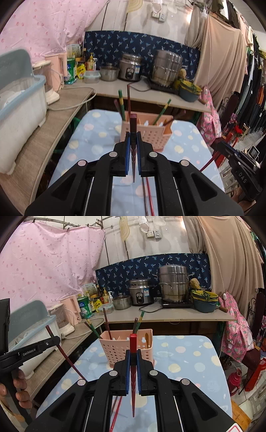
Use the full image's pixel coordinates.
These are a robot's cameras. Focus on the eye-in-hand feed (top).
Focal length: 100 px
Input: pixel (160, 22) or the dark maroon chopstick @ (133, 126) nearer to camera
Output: The dark maroon chopstick @ (133, 126)
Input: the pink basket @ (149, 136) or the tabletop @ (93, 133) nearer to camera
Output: The pink basket
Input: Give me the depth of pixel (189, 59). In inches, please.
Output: 39.9 in
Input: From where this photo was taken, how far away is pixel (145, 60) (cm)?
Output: 110.3 cm
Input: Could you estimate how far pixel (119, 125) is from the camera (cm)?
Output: 48.7 cm
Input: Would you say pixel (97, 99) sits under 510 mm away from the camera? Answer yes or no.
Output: No
